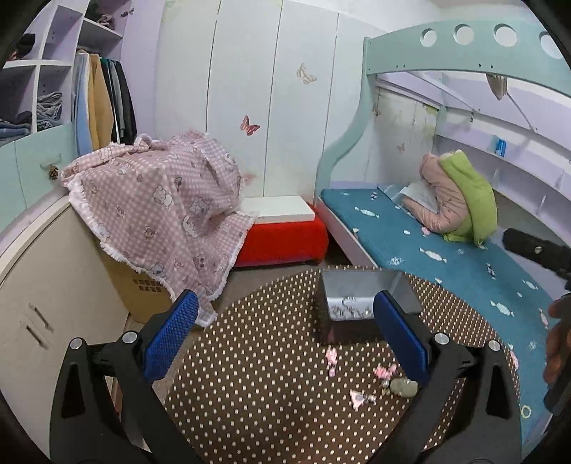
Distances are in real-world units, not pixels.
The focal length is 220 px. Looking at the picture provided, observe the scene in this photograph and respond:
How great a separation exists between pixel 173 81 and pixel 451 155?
5.989ft

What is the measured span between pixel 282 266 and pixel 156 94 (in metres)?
1.427

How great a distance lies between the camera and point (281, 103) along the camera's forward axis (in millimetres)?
1239

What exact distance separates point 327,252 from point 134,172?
1373mm

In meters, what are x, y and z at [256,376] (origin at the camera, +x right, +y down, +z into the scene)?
(-0.037, 0.185, 0.230)

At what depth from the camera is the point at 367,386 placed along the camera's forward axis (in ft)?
0.712

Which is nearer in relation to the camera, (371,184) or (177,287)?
(177,287)

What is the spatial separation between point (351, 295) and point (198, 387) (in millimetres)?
278

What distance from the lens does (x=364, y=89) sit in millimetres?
1251

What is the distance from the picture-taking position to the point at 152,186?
0.603 m

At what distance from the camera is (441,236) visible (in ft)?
3.760

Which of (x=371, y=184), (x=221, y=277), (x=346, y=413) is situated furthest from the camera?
(x=371, y=184)

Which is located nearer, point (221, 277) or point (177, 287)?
point (177, 287)

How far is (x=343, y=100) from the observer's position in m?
1.297

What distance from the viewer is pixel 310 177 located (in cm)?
155.3

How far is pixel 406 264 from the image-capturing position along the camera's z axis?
35.40 inches

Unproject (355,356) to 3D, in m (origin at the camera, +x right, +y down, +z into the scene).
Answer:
(0.099, 0.178, 0.260)

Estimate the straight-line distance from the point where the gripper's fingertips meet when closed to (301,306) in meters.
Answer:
0.232

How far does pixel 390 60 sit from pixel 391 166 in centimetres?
91.4

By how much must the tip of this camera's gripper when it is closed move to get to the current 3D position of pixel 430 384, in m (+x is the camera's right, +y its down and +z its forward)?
(0.044, 0.012, -0.088)

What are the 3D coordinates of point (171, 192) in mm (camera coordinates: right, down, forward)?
(-368, -119, 631)

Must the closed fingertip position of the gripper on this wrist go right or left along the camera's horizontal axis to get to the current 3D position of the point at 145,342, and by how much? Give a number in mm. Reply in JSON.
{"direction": "left", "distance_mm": 53}

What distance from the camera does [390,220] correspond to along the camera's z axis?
1.269 m

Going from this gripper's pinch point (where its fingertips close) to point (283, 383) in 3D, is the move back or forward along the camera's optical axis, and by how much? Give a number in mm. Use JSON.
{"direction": "forward", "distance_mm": 93}

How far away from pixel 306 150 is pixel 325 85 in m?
0.489

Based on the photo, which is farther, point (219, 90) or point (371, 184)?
point (371, 184)

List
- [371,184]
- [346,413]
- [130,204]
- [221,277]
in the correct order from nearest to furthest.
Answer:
[346,413]
[130,204]
[221,277]
[371,184]
